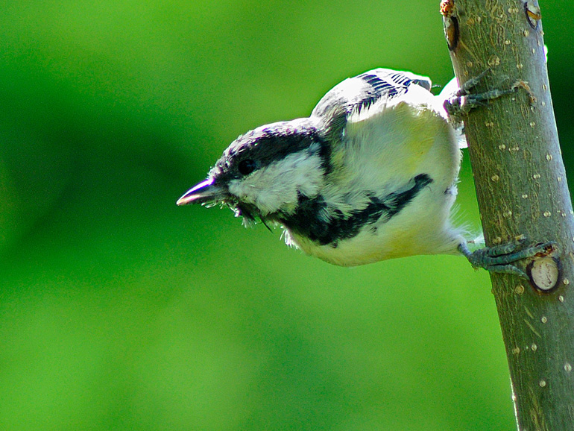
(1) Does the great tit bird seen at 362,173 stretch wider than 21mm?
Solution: yes
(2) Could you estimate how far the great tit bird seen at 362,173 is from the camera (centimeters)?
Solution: roughly 24.7cm
